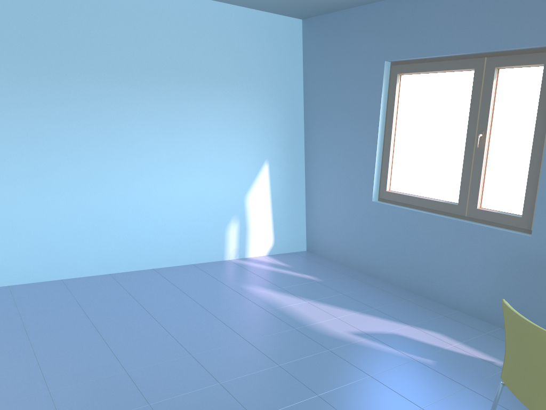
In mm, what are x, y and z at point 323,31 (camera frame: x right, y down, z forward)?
(522, -1780, 4848)

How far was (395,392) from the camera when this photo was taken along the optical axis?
2.53 metres

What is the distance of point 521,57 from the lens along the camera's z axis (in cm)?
328

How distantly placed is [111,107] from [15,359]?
2.16 m

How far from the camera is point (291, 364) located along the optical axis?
2769 mm

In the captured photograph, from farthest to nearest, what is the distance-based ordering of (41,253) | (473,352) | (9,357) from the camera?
(41,253), (473,352), (9,357)

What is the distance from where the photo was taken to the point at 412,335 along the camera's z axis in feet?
10.7

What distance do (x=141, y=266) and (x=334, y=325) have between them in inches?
75.6

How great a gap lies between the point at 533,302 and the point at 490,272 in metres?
0.35

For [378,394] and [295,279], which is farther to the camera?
[295,279]

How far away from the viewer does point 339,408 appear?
2.37 m

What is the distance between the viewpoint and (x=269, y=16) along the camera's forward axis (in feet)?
16.0

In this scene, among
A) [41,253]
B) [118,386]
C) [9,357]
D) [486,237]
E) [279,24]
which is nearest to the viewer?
[118,386]

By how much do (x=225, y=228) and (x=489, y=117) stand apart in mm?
2550

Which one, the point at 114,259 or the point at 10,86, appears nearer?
the point at 10,86

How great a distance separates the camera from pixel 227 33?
15.1 feet

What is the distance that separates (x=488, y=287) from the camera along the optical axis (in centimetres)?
352

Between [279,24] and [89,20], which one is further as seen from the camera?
[279,24]

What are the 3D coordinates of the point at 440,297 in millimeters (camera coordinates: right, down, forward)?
(1368, 753, 3869)

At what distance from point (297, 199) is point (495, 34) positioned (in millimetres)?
2518

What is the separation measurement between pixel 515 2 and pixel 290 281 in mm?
2737

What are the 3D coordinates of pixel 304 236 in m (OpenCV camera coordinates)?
(0.35, 0.35, 5.25)

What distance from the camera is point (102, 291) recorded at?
147 inches
